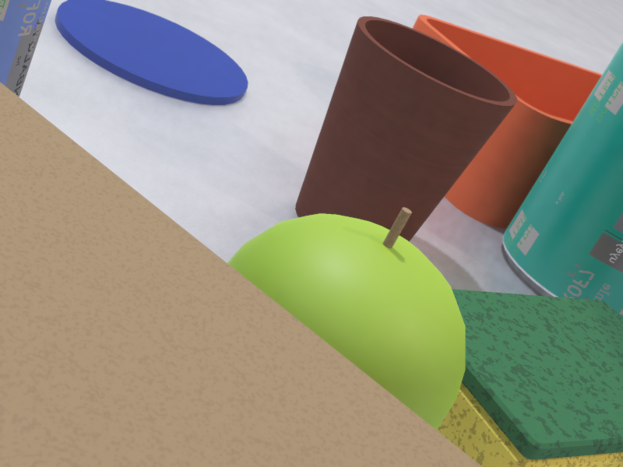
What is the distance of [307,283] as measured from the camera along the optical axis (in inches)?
8.28

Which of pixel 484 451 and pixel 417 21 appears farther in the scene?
pixel 417 21

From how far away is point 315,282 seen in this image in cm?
21.0

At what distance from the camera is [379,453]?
6.48 inches

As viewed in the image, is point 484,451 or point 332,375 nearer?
point 332,375

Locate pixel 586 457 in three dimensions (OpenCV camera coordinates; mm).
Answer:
(77, 62, 265)

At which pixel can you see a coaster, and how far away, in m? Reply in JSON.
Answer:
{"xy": [151, 51], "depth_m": 0.439}

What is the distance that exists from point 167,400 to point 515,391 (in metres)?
0.139

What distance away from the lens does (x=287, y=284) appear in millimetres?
211

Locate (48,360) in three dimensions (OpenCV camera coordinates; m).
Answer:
(-0.041, 0.020, 0.147)

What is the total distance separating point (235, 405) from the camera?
158 mm

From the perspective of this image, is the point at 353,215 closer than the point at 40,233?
No

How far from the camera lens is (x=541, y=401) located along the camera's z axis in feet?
0.873

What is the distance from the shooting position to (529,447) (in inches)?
9.72

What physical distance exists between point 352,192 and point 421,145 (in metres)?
0.032

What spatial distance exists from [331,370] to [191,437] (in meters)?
0.040

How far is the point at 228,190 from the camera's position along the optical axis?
1.181 ft

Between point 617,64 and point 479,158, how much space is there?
0.080 meters
